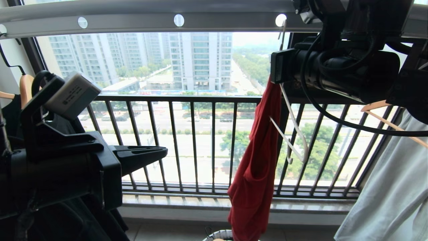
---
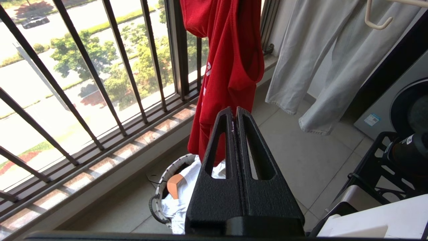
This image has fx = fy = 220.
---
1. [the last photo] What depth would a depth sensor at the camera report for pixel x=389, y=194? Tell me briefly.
The camera sees pixel x=389, y=194 at a depth of 49.7 centimetres.
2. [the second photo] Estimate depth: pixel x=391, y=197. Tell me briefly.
From where the picture was taken, pixel x=391, y=197 is about 49.0 centimetres away.
